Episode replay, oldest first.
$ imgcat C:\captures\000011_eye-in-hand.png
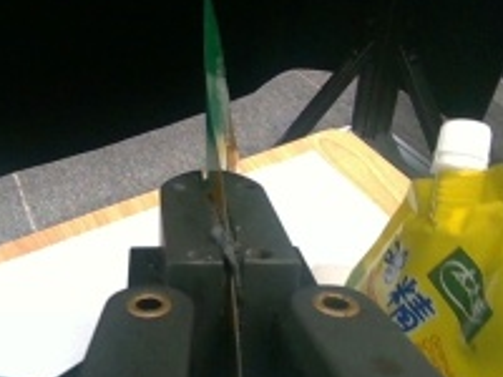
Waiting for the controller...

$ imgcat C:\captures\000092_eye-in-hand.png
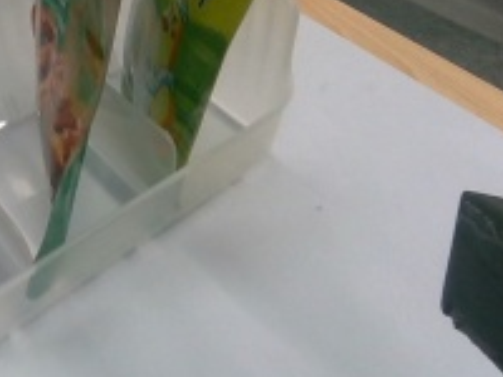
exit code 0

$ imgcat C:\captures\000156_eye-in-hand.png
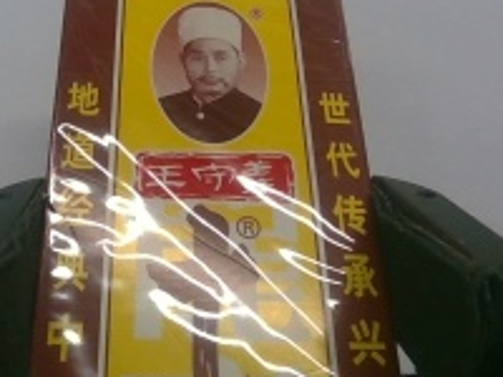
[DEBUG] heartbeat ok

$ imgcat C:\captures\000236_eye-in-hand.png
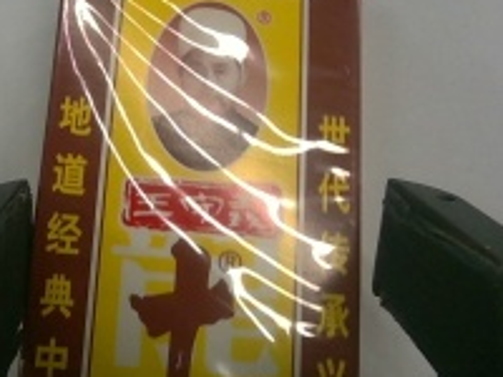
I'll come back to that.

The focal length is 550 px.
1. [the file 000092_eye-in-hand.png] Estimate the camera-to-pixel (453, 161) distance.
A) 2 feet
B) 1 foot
B
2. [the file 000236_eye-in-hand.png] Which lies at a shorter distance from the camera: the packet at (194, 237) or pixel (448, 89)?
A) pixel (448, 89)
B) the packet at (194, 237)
B
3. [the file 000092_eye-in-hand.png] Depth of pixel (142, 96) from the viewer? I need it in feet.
1 foot
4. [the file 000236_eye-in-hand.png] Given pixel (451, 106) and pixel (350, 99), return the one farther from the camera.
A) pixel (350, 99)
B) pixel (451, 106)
B
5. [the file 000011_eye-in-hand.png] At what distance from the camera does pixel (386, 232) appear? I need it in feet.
1 foot
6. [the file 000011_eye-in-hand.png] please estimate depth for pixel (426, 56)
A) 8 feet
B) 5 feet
B
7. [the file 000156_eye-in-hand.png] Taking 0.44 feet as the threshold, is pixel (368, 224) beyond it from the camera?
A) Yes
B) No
B
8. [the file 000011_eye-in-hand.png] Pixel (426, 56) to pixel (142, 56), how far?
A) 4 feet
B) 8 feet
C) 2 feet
C
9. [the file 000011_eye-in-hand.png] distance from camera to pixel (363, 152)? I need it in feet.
2 feet
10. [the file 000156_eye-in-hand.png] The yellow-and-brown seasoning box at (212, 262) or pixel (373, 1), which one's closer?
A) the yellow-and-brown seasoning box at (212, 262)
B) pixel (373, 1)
A
